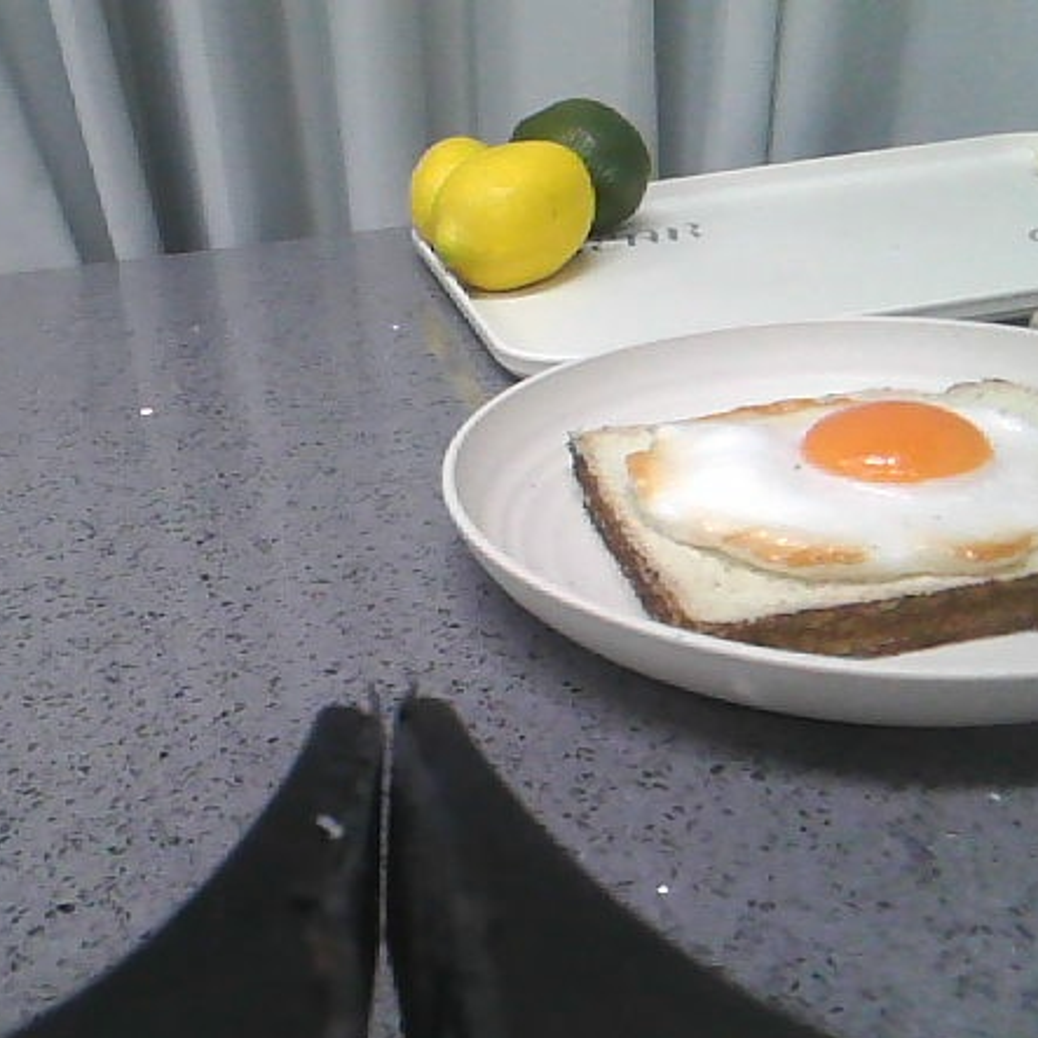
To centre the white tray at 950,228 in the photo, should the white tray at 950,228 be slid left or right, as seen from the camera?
Left.
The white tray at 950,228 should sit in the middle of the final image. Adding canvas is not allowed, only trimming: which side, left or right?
Left.
